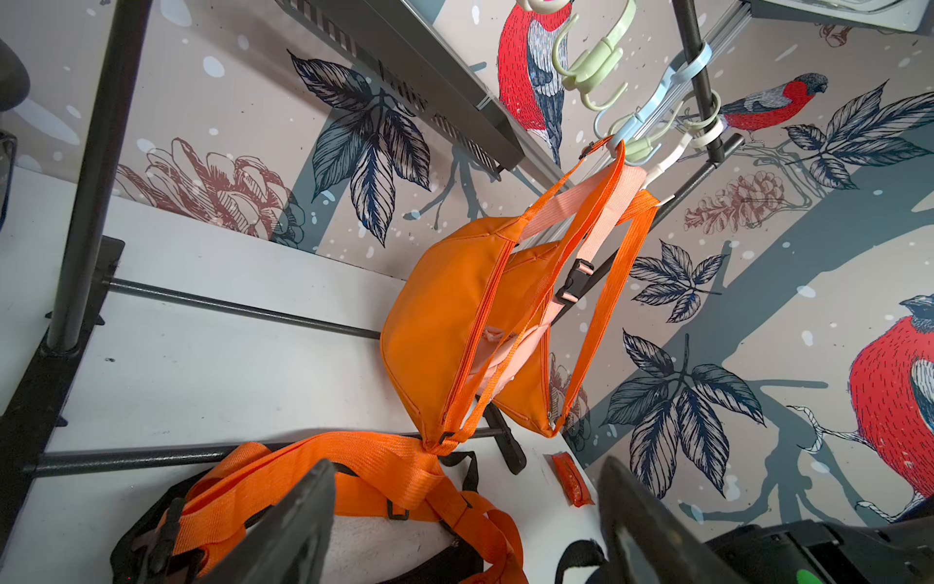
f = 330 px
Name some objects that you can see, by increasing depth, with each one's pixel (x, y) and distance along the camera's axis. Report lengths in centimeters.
green plastic hook: [593, 65]; 30.3 cm
light blue plastic hook: [676, 74]; 36.3 cm
black metal rack: [391, 42]; 36.9 cm
orange bag: [395, 474]; 37.0 cm
orange bag: [468, 328]; 44.5 cm
small orange packet: [574, 486]; 63.9 cm

